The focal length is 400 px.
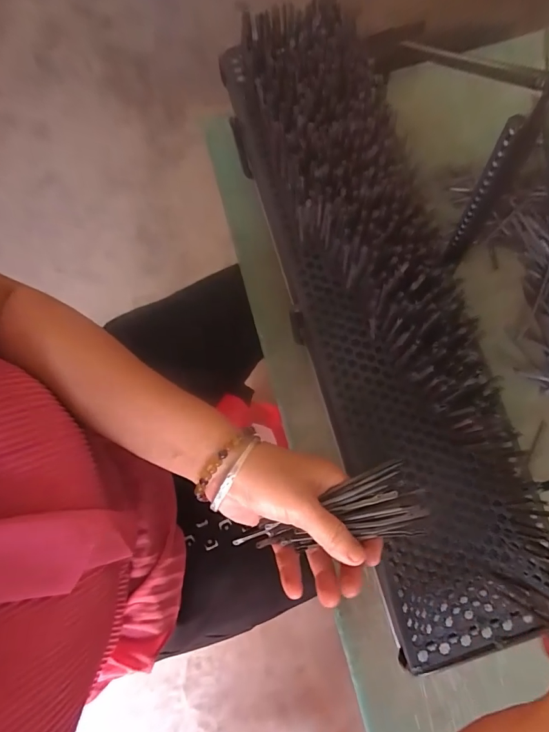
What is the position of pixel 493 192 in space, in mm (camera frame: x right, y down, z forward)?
(158, -120, 279)

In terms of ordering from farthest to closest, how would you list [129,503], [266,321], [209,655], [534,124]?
[209,655] → [266,321] → [129,503] → [534,124]

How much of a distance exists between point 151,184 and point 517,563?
141.3 cm

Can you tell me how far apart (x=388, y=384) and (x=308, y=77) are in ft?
0.931

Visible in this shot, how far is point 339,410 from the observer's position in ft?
1.046

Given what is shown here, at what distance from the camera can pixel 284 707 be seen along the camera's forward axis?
0.809m

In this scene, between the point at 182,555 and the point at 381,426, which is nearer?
the point at 381,426

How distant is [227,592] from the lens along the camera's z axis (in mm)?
400

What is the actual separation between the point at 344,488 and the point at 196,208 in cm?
123.2

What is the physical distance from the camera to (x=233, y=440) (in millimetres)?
259

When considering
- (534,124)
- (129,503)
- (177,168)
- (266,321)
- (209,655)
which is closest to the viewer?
(534,124)

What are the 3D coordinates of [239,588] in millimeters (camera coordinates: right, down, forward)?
(-35, 239, 403)

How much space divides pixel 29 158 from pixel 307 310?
142.6cm

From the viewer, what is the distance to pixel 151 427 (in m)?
0.286

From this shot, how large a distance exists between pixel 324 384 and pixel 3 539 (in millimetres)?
228

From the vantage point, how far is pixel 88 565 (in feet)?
0.807

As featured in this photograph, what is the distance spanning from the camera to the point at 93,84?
145.8 cm

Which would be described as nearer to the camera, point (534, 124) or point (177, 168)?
point (534, 124)

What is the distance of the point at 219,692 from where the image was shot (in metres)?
0.870

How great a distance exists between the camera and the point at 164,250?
1.280 m

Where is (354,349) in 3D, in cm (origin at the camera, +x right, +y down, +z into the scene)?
(7.2, -1.1, 33.7)

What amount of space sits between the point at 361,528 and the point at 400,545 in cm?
4.7
